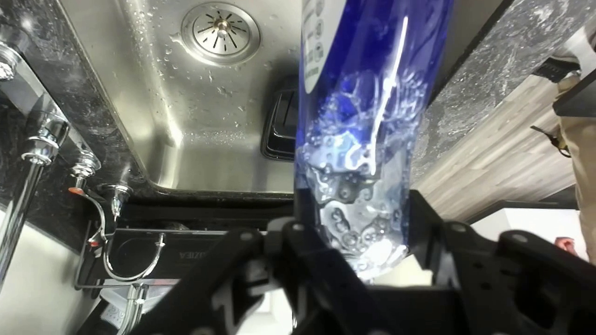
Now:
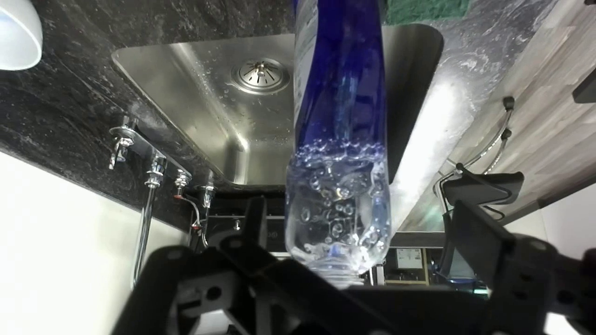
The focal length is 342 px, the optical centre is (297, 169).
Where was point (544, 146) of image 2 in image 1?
[442, 188]
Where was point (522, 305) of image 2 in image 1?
on the gripper
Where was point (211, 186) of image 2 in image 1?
[125, 186]
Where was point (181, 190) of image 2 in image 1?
[82, 182]
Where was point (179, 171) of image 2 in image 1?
[83, 153]
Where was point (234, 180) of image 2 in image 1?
[159, 182]
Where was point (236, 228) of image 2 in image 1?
[160, 243]
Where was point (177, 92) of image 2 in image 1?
[102, 22]
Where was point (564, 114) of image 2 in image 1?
[461, 159]
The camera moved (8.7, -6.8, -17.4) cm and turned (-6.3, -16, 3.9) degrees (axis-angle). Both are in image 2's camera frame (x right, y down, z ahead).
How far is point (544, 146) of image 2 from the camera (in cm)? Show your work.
In image 1: (442, 188)
Lens distortion: small
Without the rotation = (442, 188) rotated by (6.3, 16, -3.9) degrees = (574, 135)
Disparity in x = 574 - 544 = 30 px
Pixels from centre = 574 - 297 = 277 px
Depth = (focal length * move right - pixels from centre * move ahead) / disparity = (342 * 8.7 - 277 * (-17.4)) / 30 = (2975.4 - (-4819.8)) / 30 = 7795.2 / 30 = 259.8 cm
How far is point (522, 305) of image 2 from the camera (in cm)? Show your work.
In image 1: it moves with the camera, so can't triangulate
Depth by eye ~ 8.0 cm
